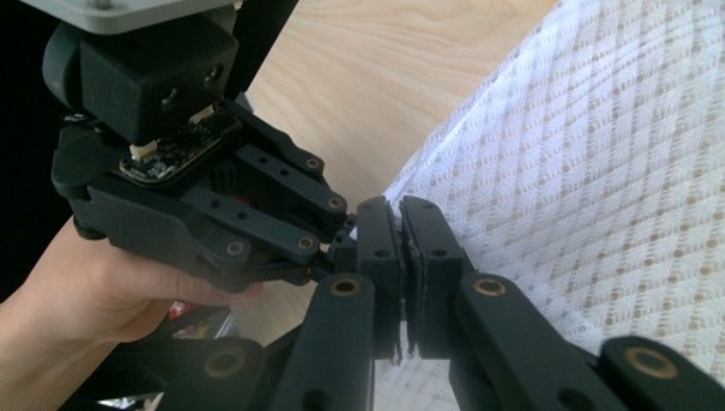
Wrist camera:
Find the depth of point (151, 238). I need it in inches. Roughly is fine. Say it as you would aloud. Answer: four inches
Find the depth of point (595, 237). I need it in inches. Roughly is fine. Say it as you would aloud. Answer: five inches
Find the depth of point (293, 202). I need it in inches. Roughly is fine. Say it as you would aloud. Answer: five inches
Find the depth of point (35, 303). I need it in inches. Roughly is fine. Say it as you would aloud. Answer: six inches
